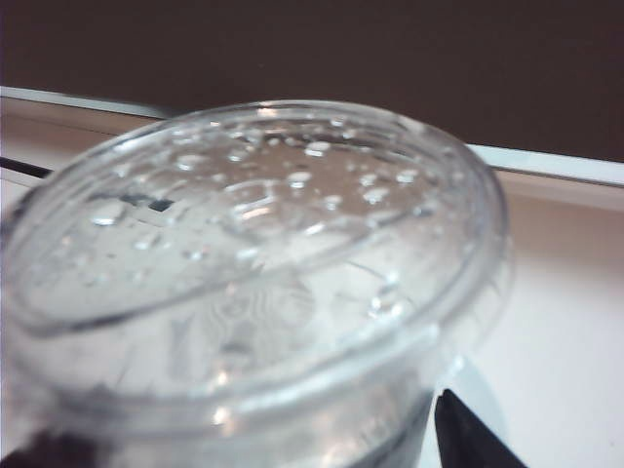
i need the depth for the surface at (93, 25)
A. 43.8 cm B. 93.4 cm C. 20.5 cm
A
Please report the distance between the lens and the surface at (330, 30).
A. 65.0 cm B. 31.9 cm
B
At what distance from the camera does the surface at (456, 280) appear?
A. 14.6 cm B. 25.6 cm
B
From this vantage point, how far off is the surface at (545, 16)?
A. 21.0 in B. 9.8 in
B
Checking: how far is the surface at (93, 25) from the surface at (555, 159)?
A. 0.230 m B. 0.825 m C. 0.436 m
C
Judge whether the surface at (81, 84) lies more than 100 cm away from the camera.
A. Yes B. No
B
